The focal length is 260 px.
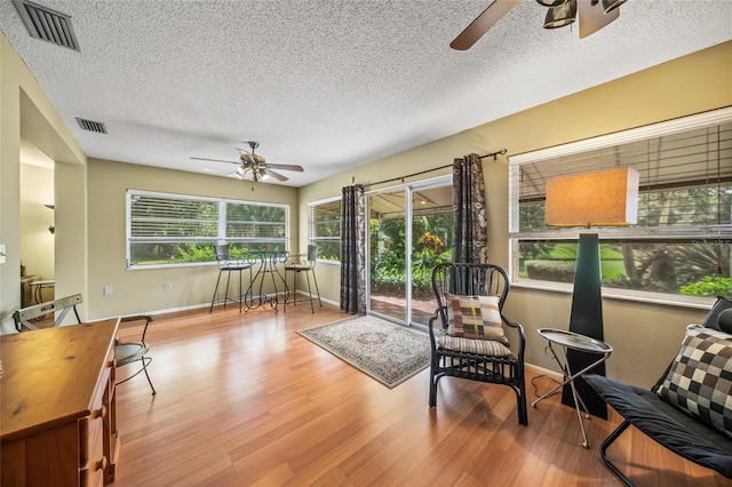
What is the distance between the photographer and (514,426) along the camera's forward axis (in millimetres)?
1780

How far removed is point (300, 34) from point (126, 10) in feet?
3.07

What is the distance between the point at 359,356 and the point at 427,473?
1.43 metres

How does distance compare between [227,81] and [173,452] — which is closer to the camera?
[173,452]

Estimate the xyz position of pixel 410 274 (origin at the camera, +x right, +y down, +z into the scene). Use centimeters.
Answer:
(63, 45, 380)

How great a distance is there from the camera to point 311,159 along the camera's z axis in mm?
4070

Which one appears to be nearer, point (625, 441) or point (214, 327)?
point (625, 441)

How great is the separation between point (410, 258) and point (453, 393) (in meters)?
1.90

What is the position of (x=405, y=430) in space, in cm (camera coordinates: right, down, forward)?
(26, 124, 176)

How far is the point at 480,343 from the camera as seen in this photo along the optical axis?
2.04m

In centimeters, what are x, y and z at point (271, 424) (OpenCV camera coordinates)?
(-65, 124, 181)

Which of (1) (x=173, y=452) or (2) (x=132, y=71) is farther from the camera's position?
(2) (x=132, y=71)

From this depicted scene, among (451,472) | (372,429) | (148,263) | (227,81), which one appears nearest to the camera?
(451,472)

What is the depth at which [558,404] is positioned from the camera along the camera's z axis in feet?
6.67

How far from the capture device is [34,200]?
14.3 feet

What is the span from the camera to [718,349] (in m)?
1.33

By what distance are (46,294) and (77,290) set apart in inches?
56.8

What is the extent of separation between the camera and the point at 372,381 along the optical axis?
235 centimetres

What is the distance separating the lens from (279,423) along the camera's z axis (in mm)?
1820

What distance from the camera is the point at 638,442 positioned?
164 cm

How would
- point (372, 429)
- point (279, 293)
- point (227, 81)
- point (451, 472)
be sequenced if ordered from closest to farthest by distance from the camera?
point (451, 472) < point (372, 429) < point (227, 81) < point (279, 293)

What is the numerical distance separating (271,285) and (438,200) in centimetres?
399

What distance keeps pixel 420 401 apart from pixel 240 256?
4.46 meters
